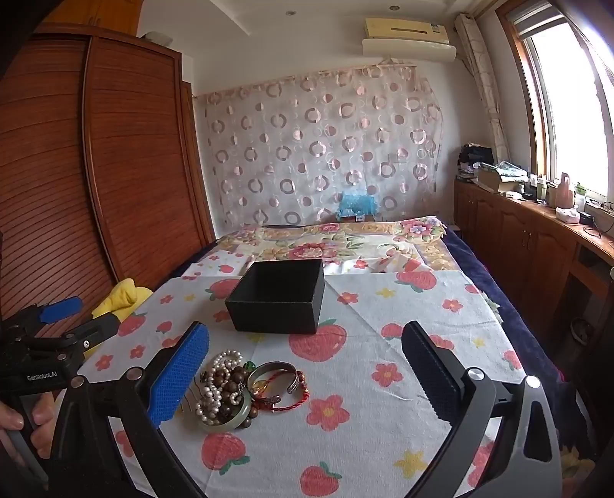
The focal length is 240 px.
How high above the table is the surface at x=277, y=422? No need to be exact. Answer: 0 centimetres
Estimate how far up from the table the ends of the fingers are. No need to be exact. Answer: 15 centimetres
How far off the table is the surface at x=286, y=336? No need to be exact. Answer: 0 centimetres
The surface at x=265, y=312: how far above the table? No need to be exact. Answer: 4 centimetres
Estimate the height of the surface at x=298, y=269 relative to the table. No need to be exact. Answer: 4 centimetres
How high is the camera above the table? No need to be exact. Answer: 24 centimetres
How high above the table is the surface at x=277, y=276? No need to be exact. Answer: 3 centimetres
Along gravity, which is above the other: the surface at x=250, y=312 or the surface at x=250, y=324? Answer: the surface at x=250, y=312
